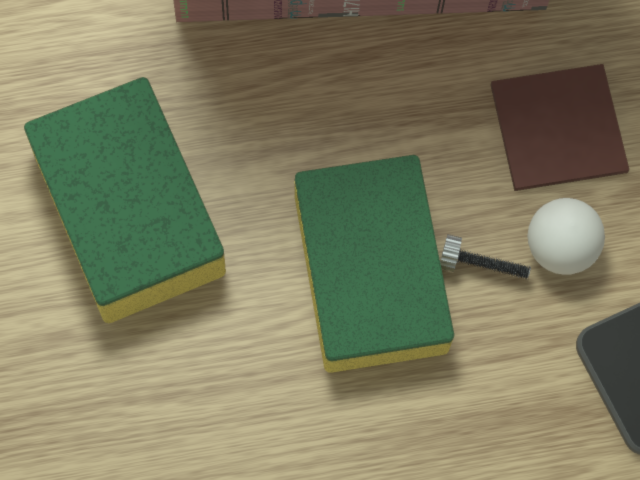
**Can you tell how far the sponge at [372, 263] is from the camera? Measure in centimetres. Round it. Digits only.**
87

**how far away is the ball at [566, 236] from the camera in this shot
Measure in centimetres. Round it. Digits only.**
87

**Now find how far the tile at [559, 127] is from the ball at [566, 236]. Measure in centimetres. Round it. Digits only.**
8

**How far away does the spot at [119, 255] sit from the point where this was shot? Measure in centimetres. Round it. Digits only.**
86

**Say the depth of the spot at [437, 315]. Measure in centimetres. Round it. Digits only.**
86

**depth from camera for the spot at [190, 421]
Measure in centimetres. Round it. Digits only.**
87

